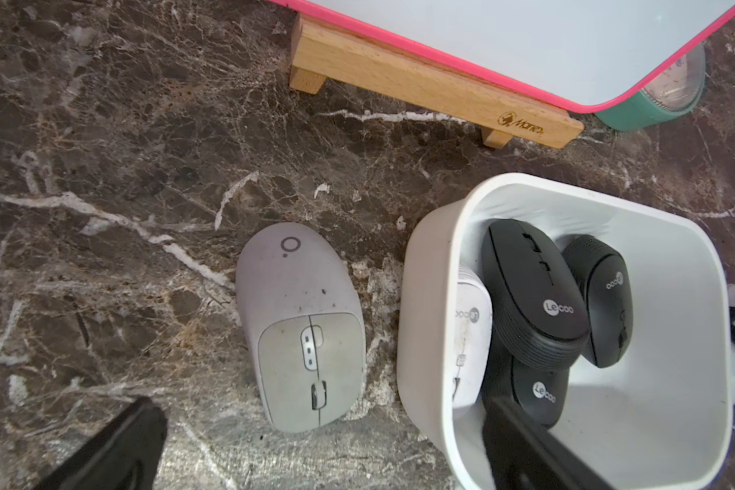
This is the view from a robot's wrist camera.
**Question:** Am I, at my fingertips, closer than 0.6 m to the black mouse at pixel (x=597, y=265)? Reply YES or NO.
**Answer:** YES

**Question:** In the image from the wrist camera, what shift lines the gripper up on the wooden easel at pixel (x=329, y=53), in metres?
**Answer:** The move is 0.003 m right and 0.082 m up.

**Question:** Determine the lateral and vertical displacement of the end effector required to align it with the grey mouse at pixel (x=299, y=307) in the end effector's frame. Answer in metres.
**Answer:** The in-plane displacement from the gripper axis to the grey mouse at pixel (x=299, y=307) amounts to 0.012 m left and 0.024 m down.

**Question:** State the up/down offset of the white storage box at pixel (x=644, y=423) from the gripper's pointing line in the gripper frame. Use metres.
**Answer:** Shift 0.163 m down to line up.

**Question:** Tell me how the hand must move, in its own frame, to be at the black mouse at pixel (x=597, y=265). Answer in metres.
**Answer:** The fingertips will meet the black mouse at pixel (x=597, y=265) after a gripper-frame move of 0.205 m right, 0.054 m down and 0.152 m forward.

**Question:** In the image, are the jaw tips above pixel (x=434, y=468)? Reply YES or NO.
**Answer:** YES.

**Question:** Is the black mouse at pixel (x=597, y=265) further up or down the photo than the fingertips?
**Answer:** In the photo, the black mouse at pixel (x=597, y=265) appears further up.

